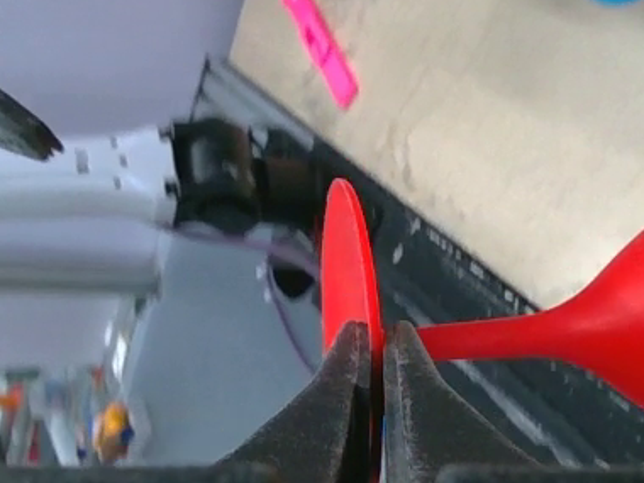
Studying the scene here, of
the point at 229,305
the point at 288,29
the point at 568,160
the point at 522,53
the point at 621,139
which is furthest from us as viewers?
the point at 229,305

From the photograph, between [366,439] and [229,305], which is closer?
[366,439]

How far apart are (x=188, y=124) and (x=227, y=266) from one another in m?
0.251

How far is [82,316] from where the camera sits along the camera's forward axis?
3.624ft

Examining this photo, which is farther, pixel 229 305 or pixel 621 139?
pixel 229 305

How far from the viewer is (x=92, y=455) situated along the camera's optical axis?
1202mm

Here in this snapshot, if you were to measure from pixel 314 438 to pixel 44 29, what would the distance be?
31.67 inches

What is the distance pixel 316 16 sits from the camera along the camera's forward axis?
0.709 m

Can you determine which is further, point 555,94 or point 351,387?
point 555,94

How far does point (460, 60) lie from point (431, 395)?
19.25 inches

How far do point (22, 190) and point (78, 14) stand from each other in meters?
0.324

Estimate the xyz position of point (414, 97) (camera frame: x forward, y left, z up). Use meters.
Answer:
(0.593, -0.076, 0.116)

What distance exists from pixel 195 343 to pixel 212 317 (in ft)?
0.181

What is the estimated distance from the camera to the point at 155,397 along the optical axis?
0.967 meters

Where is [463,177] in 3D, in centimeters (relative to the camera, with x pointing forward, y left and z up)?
(54.1, -10.6, 4.8)

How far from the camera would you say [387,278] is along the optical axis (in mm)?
599

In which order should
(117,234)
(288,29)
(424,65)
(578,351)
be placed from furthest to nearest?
(117,234)
(288,29)
(424,65)
(578,351)

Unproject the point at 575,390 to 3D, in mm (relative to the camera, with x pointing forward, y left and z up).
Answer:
(445, -158, -93)

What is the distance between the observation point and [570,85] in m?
0.466

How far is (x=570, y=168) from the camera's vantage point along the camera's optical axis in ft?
1.518

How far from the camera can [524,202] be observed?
492mm

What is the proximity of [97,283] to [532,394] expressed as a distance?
622 millimetres

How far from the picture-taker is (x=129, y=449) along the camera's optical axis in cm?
96.4
